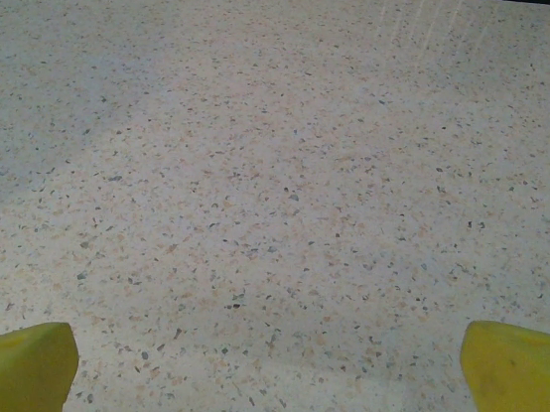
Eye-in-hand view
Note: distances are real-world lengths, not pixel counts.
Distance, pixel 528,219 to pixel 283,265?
139 millimetres
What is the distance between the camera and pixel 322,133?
249 millimetres
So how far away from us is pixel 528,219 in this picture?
216 millimetres
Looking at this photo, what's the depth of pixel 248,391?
155 millimetres
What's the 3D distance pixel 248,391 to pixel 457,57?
296 millimetres
